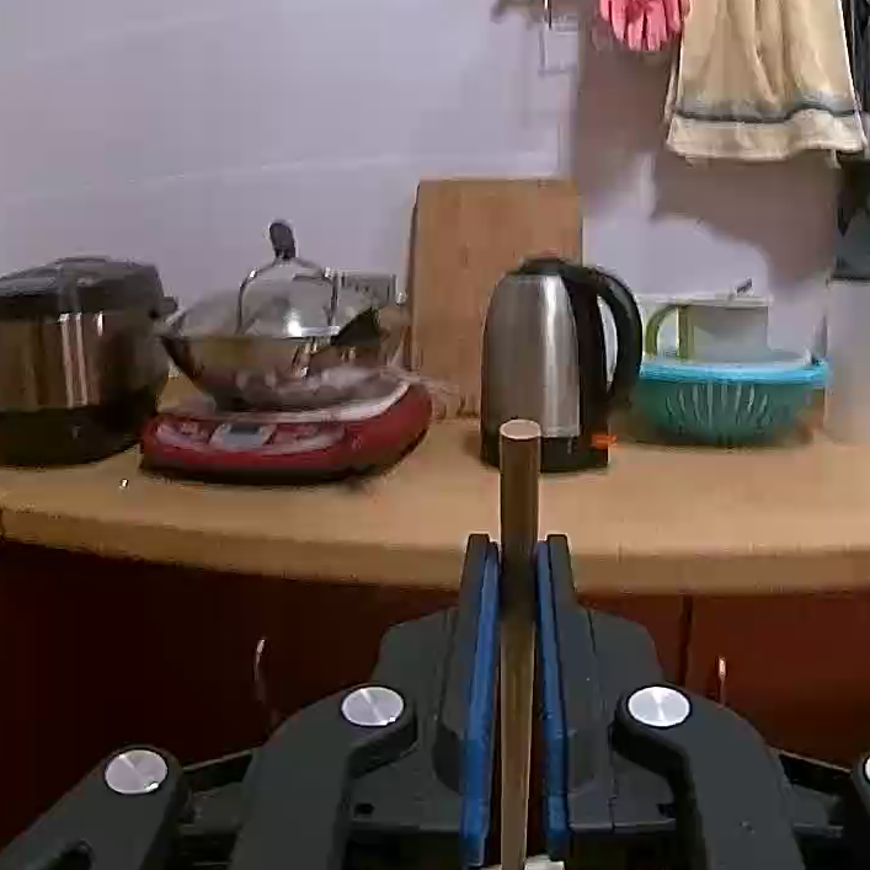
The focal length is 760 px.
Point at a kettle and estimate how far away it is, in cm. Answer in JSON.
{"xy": [542, 325], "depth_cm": 82.5}
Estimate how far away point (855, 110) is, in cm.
99.5
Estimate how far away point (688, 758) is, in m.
0.067
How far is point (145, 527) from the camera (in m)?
0.656
